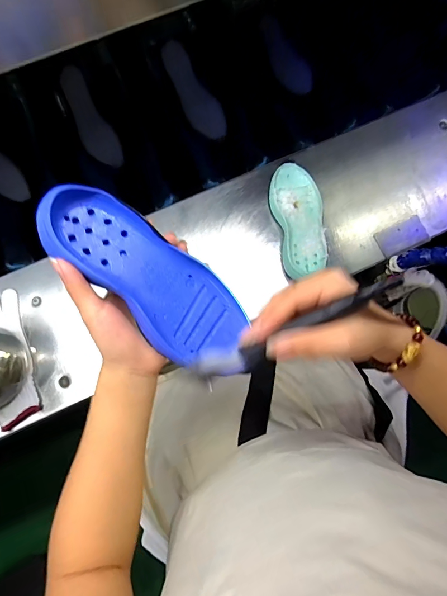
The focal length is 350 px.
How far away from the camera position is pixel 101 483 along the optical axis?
0.296 meters

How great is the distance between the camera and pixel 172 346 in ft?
1.005

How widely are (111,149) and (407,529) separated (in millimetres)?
686

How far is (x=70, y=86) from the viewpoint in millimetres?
638

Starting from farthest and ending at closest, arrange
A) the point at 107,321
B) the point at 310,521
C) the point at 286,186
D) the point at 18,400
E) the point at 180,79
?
1. the point at 180,79
2. the point at 286,186
3. the point at 18,400
4. the point at 107,321
5. the point at 310,521

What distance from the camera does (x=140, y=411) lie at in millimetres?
313

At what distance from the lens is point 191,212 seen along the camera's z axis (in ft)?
1.957

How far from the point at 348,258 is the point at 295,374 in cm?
23.4

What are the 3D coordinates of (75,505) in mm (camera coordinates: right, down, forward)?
(-124, 174, 294)

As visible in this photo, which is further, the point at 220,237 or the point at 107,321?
the point at 220,237

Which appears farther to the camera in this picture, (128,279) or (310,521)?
(128,279)

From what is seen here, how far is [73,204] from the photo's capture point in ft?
0.964

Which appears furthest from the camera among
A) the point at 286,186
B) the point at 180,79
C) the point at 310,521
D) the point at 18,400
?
the point at 180,79

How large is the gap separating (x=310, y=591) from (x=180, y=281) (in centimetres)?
23.7

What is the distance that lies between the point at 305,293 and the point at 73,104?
24.68 inches

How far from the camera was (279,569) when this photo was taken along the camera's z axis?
0.616 ft

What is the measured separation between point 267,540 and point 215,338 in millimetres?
163

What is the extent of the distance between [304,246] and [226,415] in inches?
11.58

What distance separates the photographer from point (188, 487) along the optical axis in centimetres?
40.3

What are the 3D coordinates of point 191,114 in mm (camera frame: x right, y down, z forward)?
(-60, -349, 668)

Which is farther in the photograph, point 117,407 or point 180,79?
point 180,79

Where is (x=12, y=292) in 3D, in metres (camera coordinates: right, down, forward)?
(-0.340, -0.009, 0.564)

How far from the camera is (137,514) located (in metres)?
0.323
